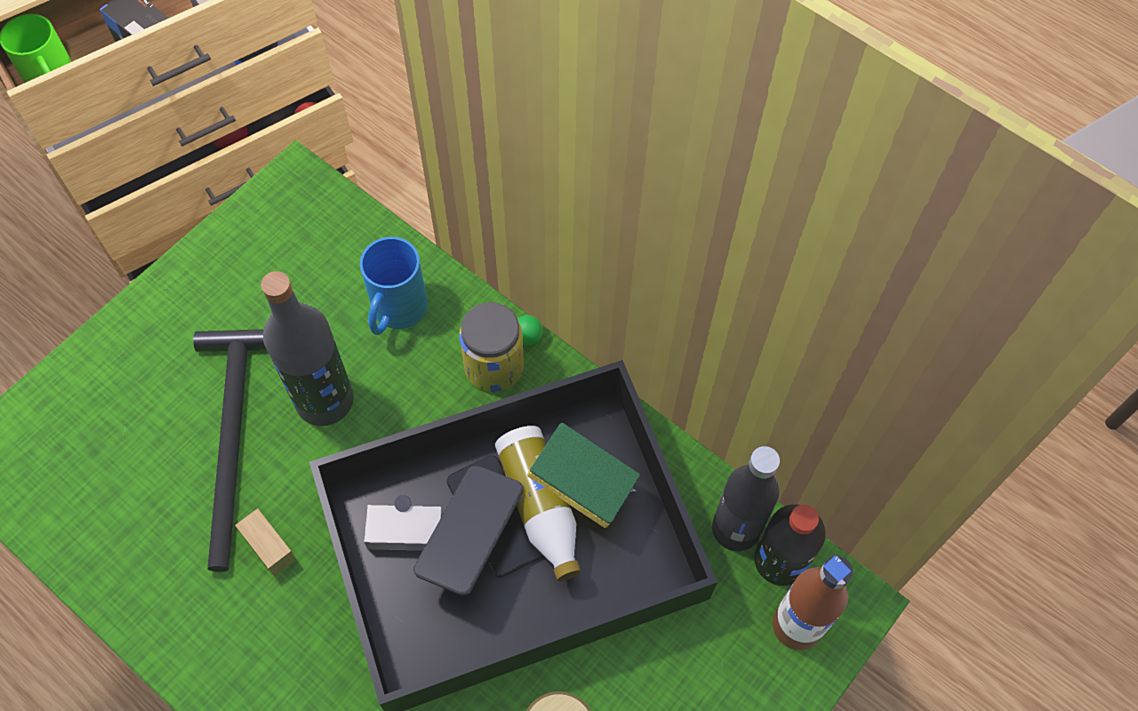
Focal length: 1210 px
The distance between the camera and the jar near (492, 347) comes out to 1.5m.
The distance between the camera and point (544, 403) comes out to 1.5m.
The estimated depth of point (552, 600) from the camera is 1.4m.
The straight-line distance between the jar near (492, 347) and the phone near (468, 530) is 0.2m.
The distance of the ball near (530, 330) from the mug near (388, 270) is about 0.2m.
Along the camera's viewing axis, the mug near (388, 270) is 1.6m out.
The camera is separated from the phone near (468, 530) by 1.4m.
